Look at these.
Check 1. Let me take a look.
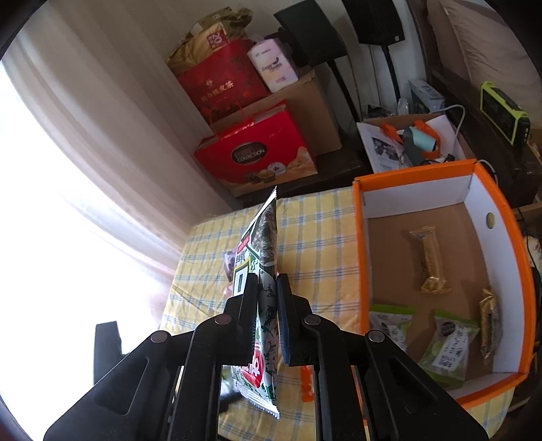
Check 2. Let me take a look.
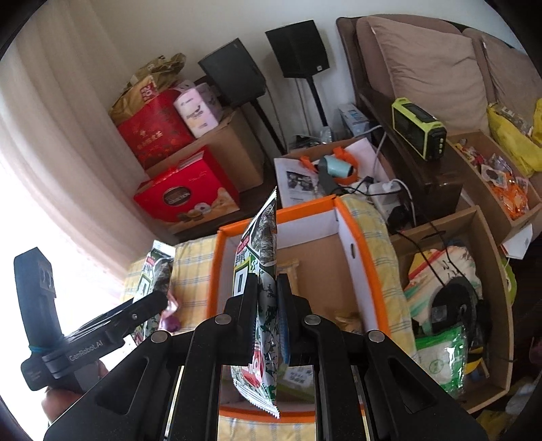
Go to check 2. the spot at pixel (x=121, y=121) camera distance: 53.5 cm
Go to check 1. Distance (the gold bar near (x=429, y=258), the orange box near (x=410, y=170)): 10.0 cm
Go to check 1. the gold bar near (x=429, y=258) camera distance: 17.6 cm
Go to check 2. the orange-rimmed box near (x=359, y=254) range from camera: 21.0 cm
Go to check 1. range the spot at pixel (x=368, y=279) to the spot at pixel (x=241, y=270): 10.8 cm
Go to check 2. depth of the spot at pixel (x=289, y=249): 31.9 cm
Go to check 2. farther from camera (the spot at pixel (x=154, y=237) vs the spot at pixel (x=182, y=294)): the spot at pixel (x=154, y=237)
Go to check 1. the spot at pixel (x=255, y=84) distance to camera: 51.0 cm
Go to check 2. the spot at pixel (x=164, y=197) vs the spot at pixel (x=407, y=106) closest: the spot at pixel (x=407, y=106)
